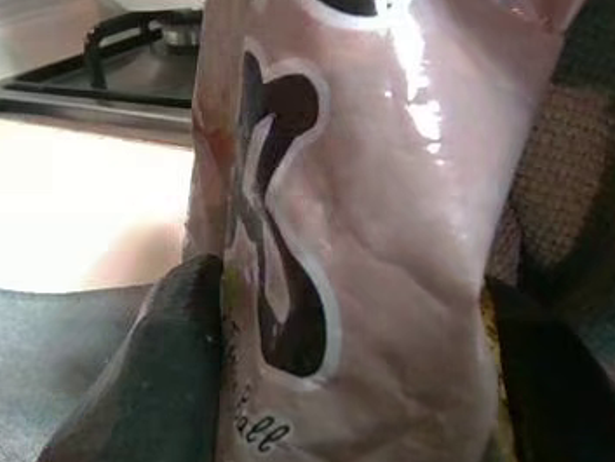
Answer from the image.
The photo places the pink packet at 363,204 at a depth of 6 cm.
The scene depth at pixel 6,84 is 45 cm.
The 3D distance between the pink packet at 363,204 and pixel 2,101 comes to 42 cm.
